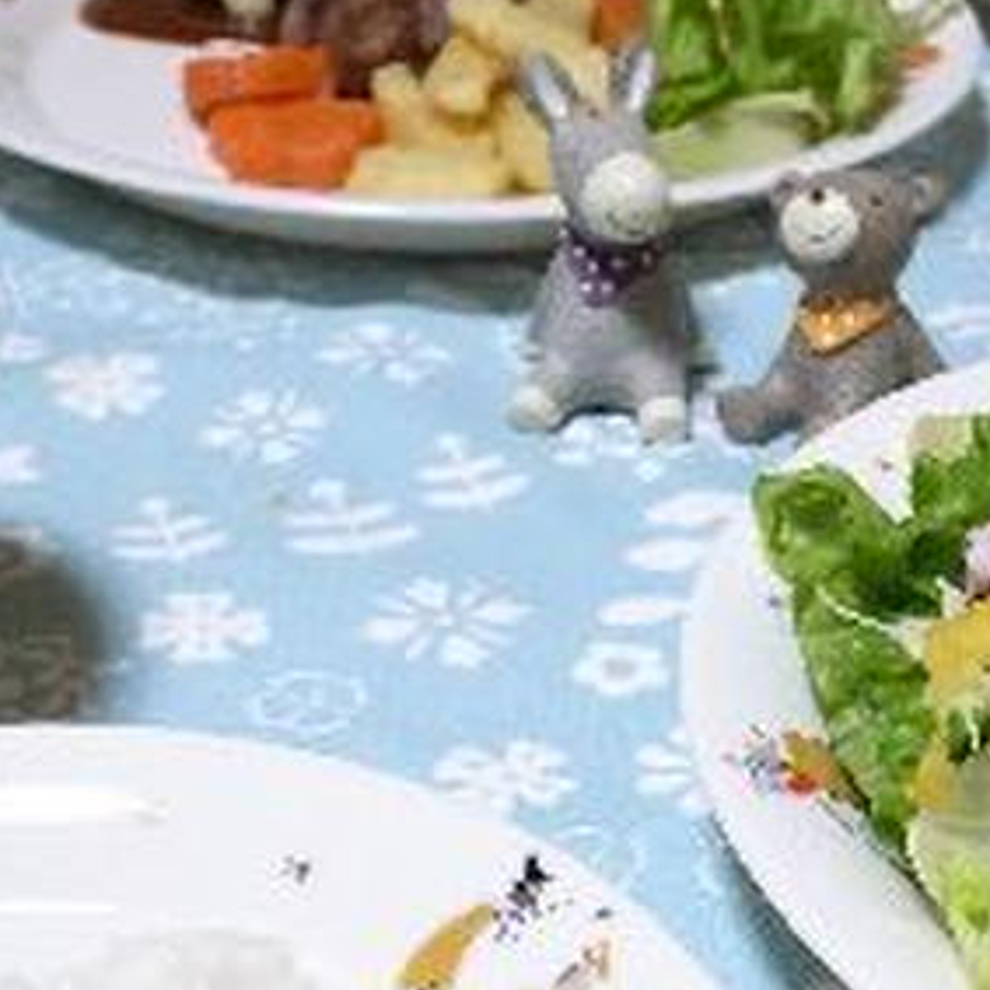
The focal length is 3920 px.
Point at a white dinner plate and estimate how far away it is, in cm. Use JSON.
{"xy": [134, 89], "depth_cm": 94.6}
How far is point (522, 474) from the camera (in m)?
0.82
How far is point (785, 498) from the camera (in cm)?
73.8
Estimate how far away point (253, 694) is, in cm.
75.3
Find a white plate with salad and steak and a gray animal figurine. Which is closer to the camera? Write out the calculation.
White plate with salad and steak: at (418, 33), depth ≈ 95.0 cm
Gray animal figurine: at (606, 264), depth ≈ 82.7 cm
Compare the depths: 82.7 < 95.0
Closer to the camera: gray animal figurine
